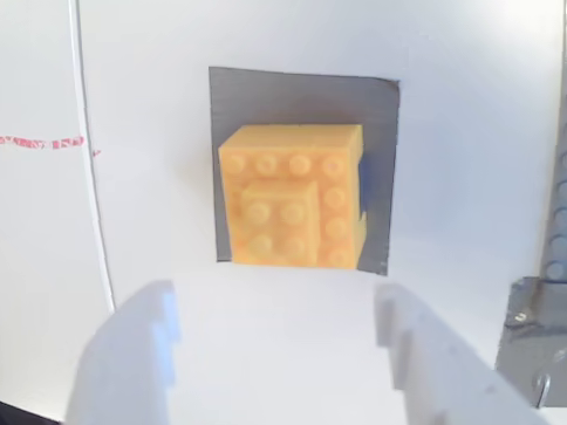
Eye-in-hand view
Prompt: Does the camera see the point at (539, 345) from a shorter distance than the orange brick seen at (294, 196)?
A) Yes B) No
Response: B)

